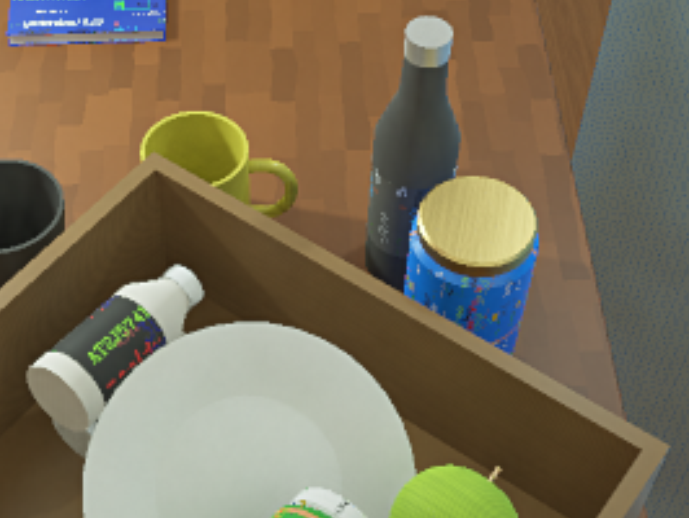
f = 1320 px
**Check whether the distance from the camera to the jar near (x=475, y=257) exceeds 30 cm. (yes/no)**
Yes.

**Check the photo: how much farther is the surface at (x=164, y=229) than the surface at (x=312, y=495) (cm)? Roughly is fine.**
21 cm.

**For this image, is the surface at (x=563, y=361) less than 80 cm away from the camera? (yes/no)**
No.

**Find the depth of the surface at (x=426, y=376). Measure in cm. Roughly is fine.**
87 cm.

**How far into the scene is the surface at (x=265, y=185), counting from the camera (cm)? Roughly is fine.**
107 cm.

